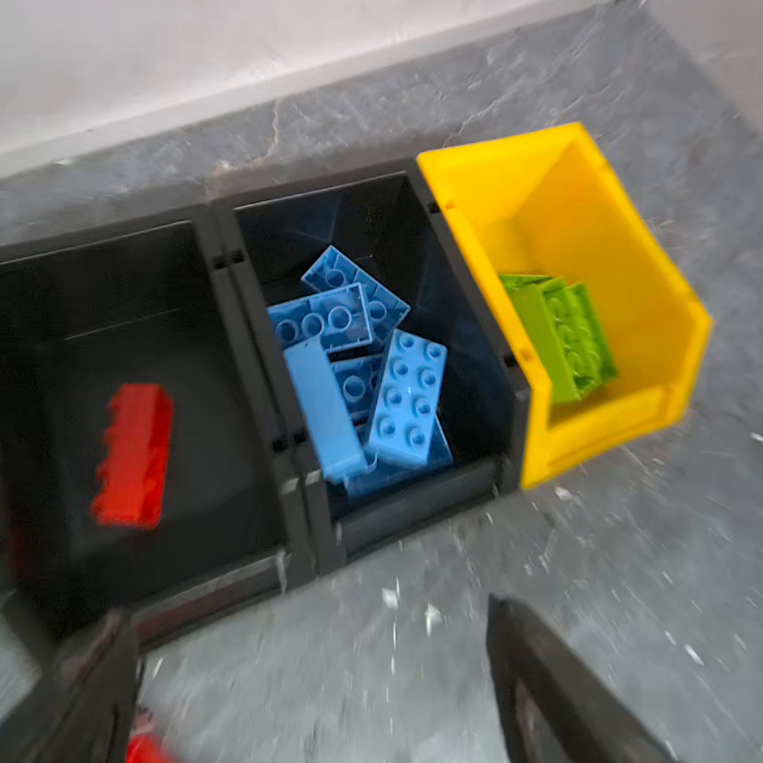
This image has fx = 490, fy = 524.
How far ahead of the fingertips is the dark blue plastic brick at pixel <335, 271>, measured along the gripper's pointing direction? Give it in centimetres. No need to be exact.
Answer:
21cm
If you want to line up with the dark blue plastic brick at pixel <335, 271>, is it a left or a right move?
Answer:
Right
